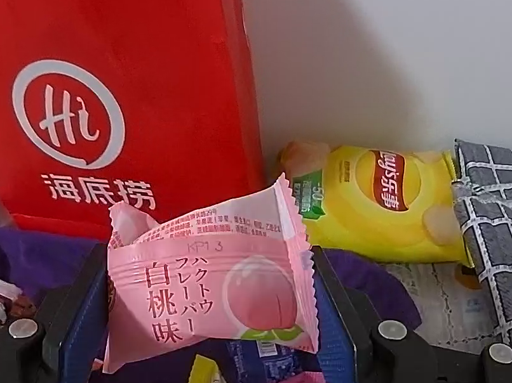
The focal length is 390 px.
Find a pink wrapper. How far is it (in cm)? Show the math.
Location: (226, 270)
Endpoints: (111, 282), (311, 262)
Size in pixels = √((311 - 111)² + (282 - 262)²) = 201 px
Real size ≈ 5.4 cm
Distance = focal length × real size / size in pixels = 390 × 5.4 / 201 = 10.5 cm
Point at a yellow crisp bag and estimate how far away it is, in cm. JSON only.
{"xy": [378, 204], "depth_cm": 29.0}
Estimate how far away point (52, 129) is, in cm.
24.7
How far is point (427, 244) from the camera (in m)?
0.268
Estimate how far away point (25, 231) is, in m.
0.324
